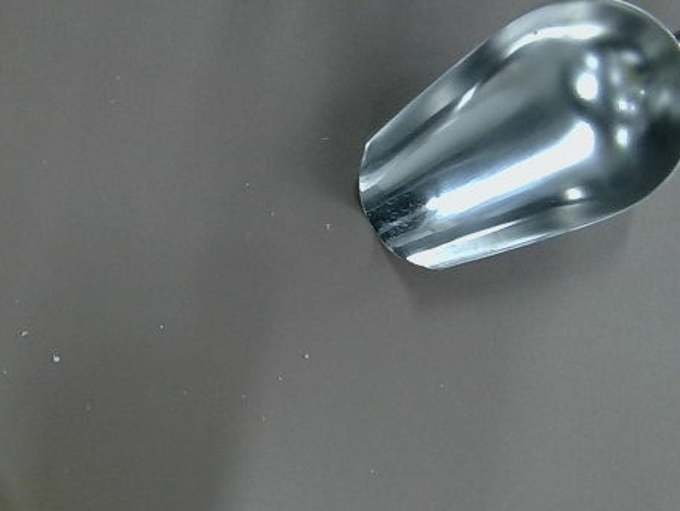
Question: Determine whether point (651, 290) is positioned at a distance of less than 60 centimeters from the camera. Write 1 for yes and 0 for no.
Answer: 1

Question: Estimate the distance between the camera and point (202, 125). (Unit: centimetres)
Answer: Approx. 33.2 centimeters.

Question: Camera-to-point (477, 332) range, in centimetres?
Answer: Approx. 33.2 centimeters.

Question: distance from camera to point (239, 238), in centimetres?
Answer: Approx. 32.8 centimeters.

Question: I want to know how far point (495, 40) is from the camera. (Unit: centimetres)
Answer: Approx. 32.8 centimeters.

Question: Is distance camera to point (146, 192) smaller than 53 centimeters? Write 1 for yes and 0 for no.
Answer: 1

